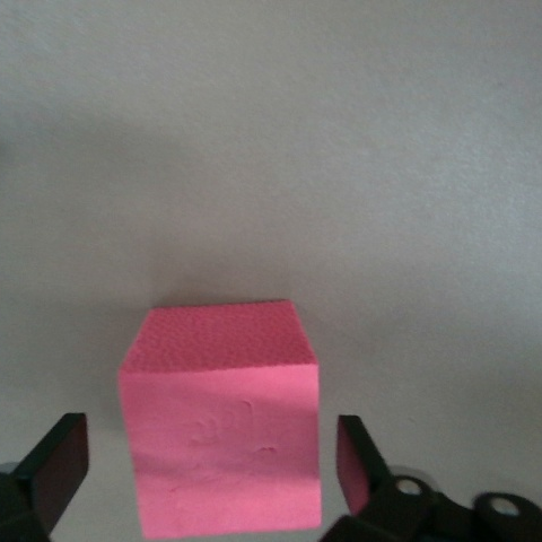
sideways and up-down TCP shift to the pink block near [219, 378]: Right 0 centimetres / up 4 centimetres.
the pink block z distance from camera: 13 centimetres.
